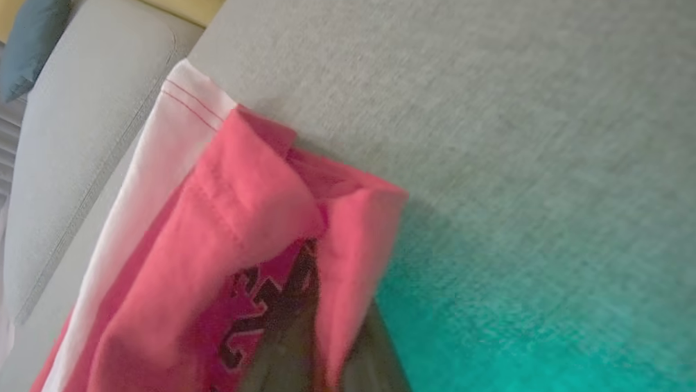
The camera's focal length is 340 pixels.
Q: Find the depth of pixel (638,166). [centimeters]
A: 8.2 cm
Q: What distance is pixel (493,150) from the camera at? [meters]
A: 0.101 m
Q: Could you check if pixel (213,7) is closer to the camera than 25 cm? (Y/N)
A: N
